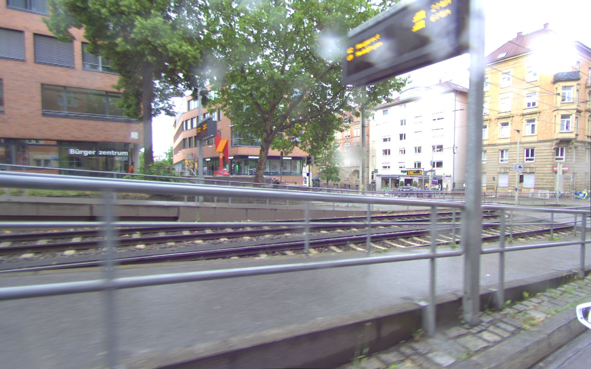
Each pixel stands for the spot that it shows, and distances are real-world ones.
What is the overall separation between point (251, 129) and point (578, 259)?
23.0 metres

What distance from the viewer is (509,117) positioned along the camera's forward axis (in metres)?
44.3

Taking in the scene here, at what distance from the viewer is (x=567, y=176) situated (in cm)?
3822

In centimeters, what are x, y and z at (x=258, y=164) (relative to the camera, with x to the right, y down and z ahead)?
(-256, -141, 1964)

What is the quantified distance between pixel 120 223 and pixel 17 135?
1875 cm

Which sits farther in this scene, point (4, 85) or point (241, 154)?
point (241, 154)

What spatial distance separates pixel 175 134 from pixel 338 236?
2812 inches

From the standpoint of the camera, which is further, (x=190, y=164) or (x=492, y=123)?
(x=190, y=164)

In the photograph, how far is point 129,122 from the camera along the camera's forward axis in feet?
78.9

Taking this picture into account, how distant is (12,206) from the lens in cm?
787

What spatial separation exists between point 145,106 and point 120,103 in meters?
2.40

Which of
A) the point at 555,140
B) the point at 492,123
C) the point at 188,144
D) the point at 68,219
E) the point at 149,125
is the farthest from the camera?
the point at 188,144

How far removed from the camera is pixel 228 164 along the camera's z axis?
47365 millimetres

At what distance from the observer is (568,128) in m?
39.3

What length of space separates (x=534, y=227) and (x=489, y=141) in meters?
42.4

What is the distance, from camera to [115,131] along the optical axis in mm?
23600

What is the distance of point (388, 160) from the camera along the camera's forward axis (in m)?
64.1

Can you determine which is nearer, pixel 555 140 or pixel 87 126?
pixel 87 126

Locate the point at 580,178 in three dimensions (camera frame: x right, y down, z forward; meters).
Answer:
(41.21, -1.10, 44.18)

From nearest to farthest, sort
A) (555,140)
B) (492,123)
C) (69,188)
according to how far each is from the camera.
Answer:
(69,188)
(555,140)
(492,123)

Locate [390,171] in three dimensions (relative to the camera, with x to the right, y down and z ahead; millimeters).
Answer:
(19530, -3156, 63814)

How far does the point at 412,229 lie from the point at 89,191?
14047 mm

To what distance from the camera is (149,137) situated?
52.3ft
